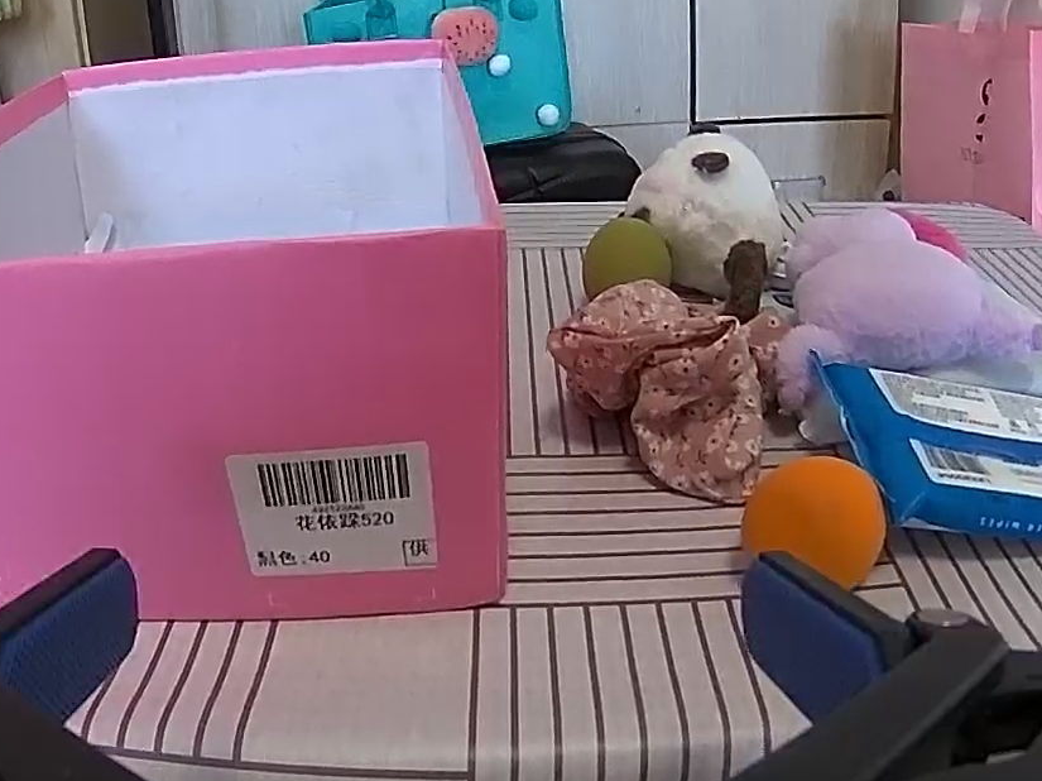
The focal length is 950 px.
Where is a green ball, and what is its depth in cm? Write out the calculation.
Location: (625, 253)
Opposite edges: (582, 261), (668, 247)
Size in pixels = sqrt((668 - 582)^2 + (261 - 247)^2) = 87 px
Real size ≈ 3.7 cm
Distance = focal length * real size / size in pixels = 950 * 3.7 / 87 = 40.4 cm
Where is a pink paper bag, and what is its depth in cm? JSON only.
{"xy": [990, 128], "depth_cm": 90.0}
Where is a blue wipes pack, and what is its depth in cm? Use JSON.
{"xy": [955, 453], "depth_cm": 24.7}
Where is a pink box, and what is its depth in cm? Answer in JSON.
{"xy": [183, 316], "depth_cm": 19.8}
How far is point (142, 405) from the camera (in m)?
0.207
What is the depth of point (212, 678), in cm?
22.2
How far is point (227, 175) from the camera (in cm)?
45.8
